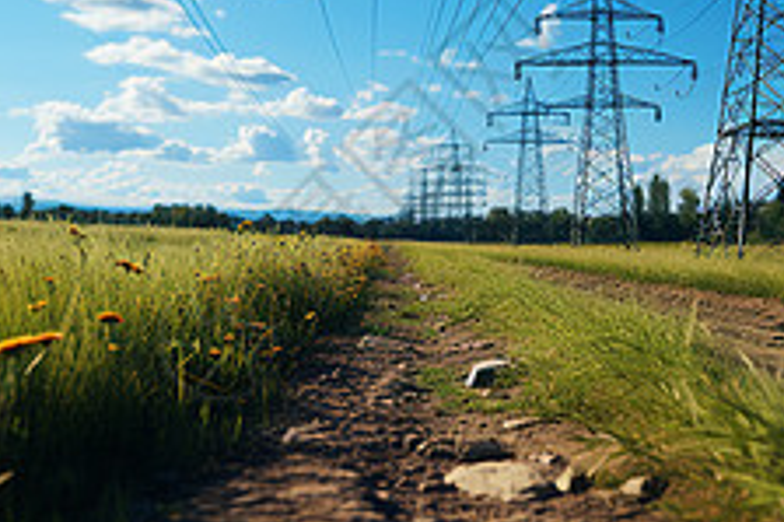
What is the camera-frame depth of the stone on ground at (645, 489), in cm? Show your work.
Edges: (618, 488), (666, 488)
Real span across the line of sight ≈ 19.9 cm
Apparent span = 666 − 618 = 48 px
Focal length ≈ 660 px
Distance from the camera = focal length × real span / apparent span = 660 × 19.9 / 48 = 273.6 cm
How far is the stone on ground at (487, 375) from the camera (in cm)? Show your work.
Edges: (466, 373), (507, 369)
Real span across the line of sight ≈ 31.0 cm
Apparent span = √((507 − 466)² + (373 − 369)²) = 41 px
Distance from the camera = focal length × real span / apparent span = 660 × 31.0 / 41 = 499.0 cm
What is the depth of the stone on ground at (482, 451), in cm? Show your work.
Edges: (459, 456), (511, 452)
Real span across the line of sight ≈ 27.5 cm
Apparent span = √((511 − 459)² + (456 − 452)²) = 52 px
Distance from the camera = focal length × real span / apparent span = 660 × 27.5 / 52 = 349.0 cm
